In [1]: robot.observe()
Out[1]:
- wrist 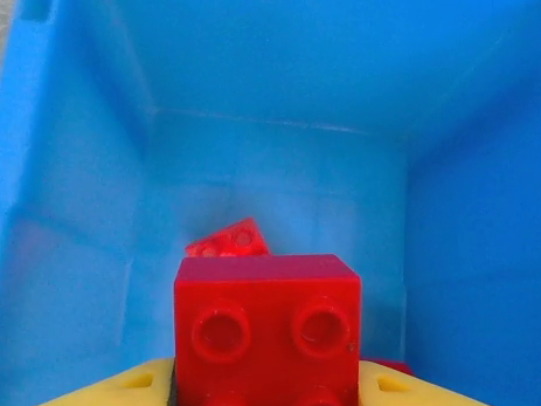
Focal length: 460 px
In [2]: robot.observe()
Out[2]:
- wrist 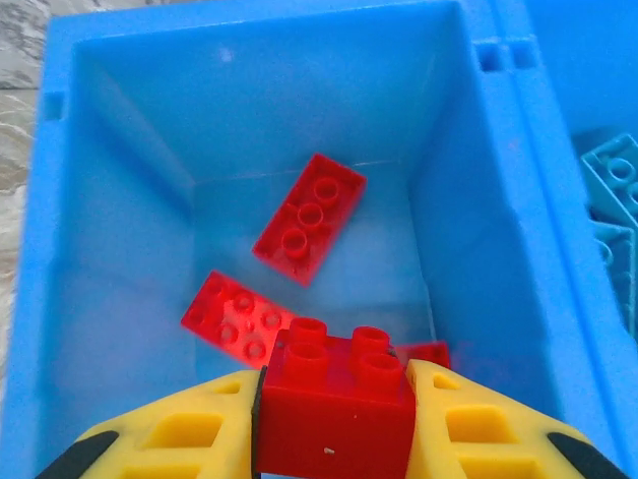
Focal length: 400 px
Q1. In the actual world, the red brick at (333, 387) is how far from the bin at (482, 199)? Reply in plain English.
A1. About 8.5 cm, straight-line.

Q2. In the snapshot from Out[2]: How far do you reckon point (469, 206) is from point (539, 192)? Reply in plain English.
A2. Roughly 3.0 cm in a straight line.

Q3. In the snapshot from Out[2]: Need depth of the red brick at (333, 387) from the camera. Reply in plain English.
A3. The red brick at (333, 387) sits about 7.5 cm away.

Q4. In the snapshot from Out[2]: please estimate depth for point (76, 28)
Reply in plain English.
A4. It's roughly 13.6 cm from the lens.

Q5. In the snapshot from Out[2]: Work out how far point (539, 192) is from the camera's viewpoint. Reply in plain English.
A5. About 11.2 cm from the camera.

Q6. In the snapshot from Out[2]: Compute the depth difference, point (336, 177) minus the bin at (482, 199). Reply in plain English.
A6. Around 8.0 cm deeper.

